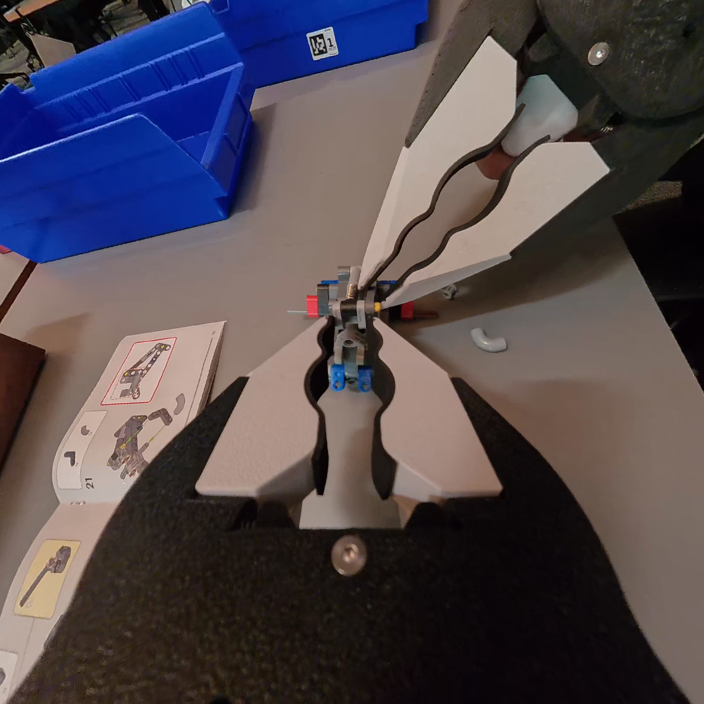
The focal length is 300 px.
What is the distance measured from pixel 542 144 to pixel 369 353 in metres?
0.102

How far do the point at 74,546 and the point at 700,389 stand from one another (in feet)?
1.176

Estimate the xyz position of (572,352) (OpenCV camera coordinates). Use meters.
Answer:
(0.125, 0.000, 0.167)

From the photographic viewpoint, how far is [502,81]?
10.5cm

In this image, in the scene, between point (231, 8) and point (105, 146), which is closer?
point (105, 146)

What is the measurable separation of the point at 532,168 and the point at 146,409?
10.43 inches

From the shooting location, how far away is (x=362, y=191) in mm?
272

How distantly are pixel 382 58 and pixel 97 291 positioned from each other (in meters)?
0.500

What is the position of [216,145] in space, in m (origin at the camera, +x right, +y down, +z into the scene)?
(-0.124, -0.189, 0.270)

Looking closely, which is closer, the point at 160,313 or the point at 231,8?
the point at 160,313

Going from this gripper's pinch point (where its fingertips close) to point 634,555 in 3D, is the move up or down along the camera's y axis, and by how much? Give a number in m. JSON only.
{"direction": "down", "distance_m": 0.101}

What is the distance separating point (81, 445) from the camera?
20.6 cm

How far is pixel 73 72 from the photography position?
1.143ft

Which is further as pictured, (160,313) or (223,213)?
(223,213)

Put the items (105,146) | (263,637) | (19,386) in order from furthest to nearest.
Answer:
1. (19,386)
2. (105,146)
3. (263,637)

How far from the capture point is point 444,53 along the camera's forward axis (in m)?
0.106

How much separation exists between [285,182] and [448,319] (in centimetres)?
23.4

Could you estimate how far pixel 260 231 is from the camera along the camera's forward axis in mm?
284

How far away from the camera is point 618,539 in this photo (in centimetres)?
12.9

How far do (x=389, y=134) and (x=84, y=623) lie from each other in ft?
1.225

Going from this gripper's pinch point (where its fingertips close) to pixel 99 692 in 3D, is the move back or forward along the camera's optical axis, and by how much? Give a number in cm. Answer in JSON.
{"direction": "back", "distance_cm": 11.6}

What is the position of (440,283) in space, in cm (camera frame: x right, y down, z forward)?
(4.2, -3.3, 14.0)

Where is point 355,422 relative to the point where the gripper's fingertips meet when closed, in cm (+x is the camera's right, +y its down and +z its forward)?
(0.2, 5.8, 2.8)

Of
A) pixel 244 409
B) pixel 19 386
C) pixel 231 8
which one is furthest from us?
pixel 231 8

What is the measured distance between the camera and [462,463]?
0.070m

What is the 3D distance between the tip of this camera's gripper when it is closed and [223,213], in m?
0.233

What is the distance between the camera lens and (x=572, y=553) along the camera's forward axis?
54 mm
